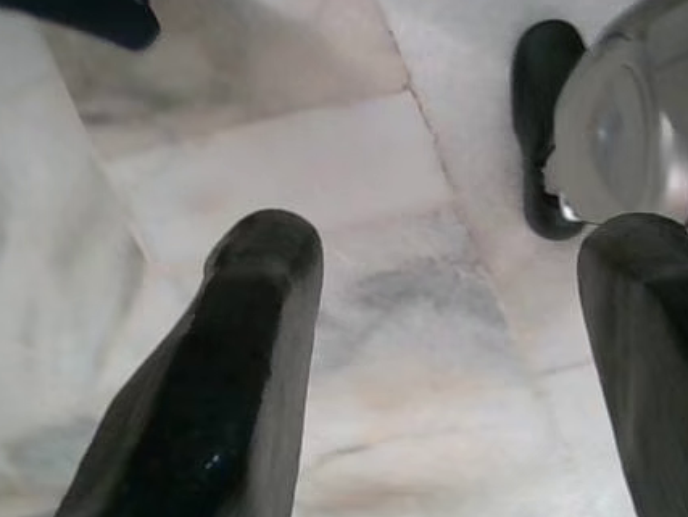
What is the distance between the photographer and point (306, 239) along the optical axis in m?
0.10

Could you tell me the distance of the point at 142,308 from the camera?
2.241 ft

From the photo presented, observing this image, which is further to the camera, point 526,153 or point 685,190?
point 526,153

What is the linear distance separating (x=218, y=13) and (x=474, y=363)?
0.40 meters

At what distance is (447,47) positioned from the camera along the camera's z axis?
56.3cm

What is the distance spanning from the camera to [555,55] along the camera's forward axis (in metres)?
0.52

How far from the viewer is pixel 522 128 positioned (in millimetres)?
544

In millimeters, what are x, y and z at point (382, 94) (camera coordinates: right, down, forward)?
(35, -148, 583)

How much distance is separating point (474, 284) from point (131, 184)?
0.34 meters

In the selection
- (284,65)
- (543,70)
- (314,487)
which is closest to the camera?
(543,70)

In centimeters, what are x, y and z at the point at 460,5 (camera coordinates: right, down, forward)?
(10.1, -22.1, 55.3)

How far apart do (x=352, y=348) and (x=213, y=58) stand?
303 millimetres

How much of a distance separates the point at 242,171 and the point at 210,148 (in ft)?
0.12

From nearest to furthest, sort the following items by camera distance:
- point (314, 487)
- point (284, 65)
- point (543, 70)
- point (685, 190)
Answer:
point (685, 190), point (543, 70), point (284, 65), point (314, 487)

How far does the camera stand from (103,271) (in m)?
0.68

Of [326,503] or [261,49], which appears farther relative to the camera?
[326,503]

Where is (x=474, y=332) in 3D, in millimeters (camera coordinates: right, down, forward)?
(125, 70, 623)

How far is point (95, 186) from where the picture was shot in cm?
66.0

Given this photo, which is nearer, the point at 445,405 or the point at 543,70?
the point at 543,70

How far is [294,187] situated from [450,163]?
147 millimetres

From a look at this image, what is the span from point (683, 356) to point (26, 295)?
733 millimetres

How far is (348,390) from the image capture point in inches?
26.07

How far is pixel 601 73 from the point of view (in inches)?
10.75
